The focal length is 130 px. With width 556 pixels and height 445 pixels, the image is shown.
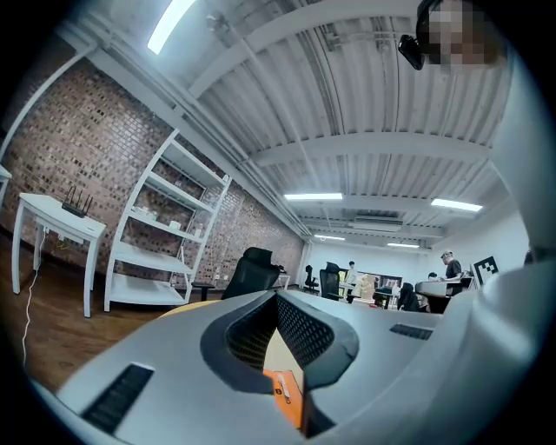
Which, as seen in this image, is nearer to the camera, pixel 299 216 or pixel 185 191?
pixel 185 191

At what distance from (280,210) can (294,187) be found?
92.0cm

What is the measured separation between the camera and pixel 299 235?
5464 mm

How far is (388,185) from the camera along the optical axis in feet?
6.946

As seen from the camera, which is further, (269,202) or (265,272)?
(269,202)

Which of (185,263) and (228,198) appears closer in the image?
(185,263)

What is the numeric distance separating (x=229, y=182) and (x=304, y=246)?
4.712 meters

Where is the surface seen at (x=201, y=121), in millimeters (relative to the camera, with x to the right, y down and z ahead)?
(-1052, -1387, 1413)

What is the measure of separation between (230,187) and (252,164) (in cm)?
63.5

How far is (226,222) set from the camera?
242.0 cm

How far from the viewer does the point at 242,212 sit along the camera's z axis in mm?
2773

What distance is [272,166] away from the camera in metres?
2.702

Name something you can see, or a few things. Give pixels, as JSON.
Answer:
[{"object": "pack", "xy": [286, 395]}]

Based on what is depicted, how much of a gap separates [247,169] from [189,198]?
1.383 metres

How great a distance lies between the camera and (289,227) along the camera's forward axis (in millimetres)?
4617

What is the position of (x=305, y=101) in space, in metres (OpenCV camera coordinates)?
(0.352, -1.494, 1.282)

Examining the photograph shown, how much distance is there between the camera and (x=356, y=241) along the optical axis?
14.940 feet

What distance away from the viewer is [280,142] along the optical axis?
2.051 metres
